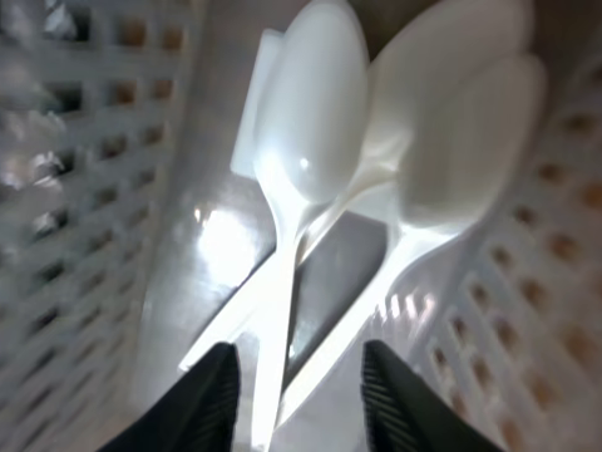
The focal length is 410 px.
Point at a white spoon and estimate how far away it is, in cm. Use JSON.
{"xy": [460, 161], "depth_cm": 12.8}
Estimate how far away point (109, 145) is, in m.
0.10
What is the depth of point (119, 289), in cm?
13.7
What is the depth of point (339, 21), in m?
0.11
